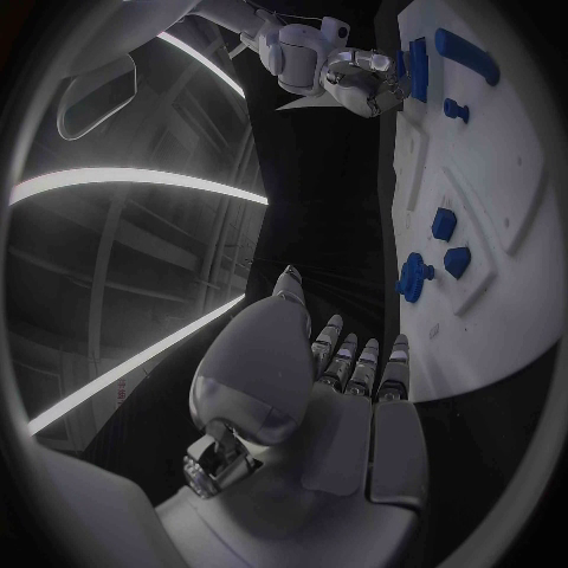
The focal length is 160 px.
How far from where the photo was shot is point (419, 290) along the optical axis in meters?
0.148

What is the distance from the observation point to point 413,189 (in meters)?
0.160
